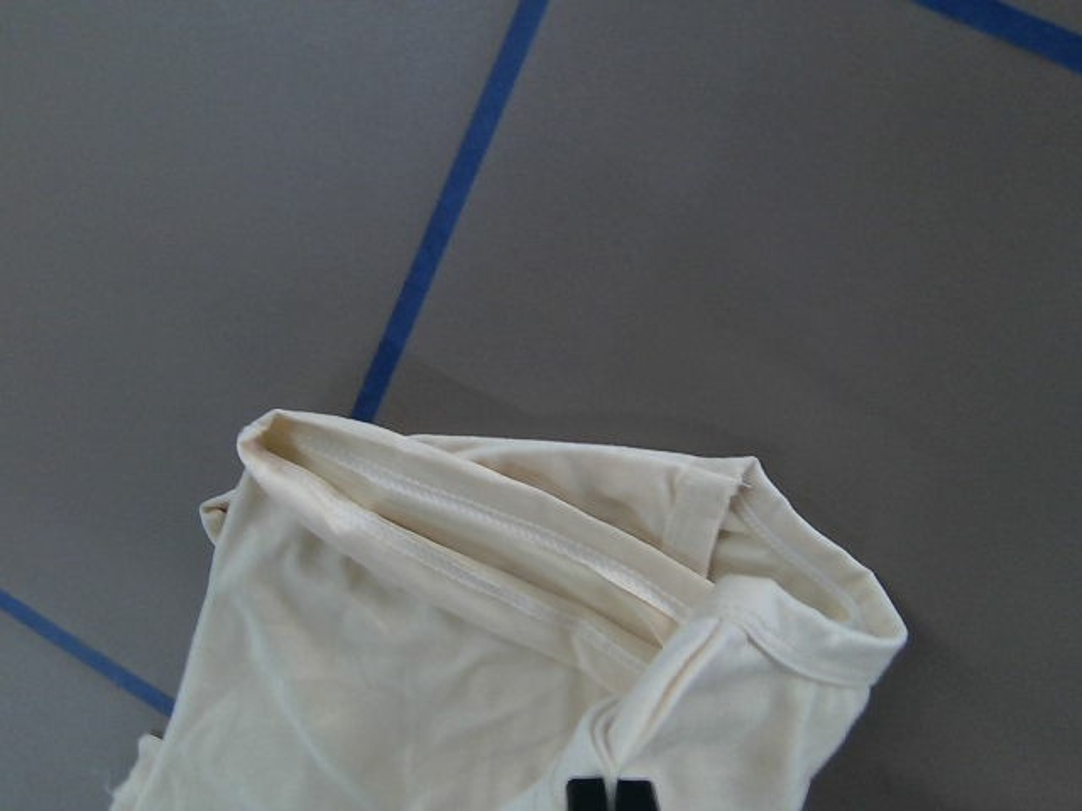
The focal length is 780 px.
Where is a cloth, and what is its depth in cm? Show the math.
Position in the image: (470, 624)
Edge pixels: (202, 610), (895, 610)
Size in pixels = 895 - 202 = 693 px
Physical size ~ 26.0 cm
Distance from the camera = focal length * physical size / size in pixels = 780 * 26.0 / 693 = 29.3 cm
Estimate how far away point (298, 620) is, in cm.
31.1
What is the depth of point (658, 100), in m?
0.27
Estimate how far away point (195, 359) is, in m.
0.33
